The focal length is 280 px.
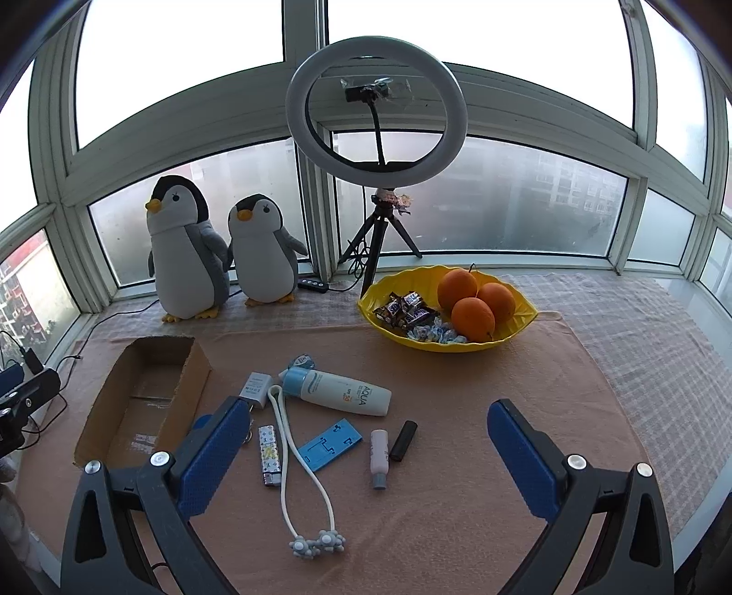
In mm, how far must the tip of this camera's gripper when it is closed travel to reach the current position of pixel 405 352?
311

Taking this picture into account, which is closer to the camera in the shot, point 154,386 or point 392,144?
point 154,386

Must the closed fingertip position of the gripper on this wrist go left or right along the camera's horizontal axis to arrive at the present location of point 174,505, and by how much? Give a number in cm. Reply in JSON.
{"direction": "left", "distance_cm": 4.9}

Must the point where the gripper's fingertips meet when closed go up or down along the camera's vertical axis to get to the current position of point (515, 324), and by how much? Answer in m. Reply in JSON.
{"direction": "up", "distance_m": 0.027}

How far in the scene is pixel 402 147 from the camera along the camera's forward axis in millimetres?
479

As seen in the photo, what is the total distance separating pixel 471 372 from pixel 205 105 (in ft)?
2.08

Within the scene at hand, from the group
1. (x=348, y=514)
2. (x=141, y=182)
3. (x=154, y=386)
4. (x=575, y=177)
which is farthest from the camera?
(x=575, y=177)

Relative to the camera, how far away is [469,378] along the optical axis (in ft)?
1.27

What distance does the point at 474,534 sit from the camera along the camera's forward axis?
0.716 ft

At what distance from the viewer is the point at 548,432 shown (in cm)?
30.2

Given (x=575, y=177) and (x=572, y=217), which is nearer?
(x=575, y=177)

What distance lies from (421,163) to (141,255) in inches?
28.22

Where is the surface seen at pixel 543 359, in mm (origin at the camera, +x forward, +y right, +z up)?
(403, 292, -68)

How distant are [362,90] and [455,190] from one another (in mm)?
305

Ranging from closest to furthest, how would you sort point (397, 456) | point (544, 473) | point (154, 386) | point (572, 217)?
point (544, 473) < point (397, 456) < point (154, 386) < point (572, 217)

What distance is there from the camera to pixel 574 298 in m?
0.54

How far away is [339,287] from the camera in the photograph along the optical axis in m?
0.58

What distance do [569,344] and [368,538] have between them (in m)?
0.45

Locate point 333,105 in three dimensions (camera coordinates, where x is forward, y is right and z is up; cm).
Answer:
(36.8, -5.7, 35.3)

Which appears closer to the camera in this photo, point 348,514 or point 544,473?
point 544,473

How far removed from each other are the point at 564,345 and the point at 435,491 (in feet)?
1.16

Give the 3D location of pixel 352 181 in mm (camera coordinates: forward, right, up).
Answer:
(419, -25, 221)

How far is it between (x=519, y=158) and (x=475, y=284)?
34.1cm

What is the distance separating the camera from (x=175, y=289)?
474 mm

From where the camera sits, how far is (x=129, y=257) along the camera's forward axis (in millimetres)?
562

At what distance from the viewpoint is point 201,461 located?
6.8cm

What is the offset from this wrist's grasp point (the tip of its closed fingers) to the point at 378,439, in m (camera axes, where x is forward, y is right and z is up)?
(0.176, 0.011, -0.102)
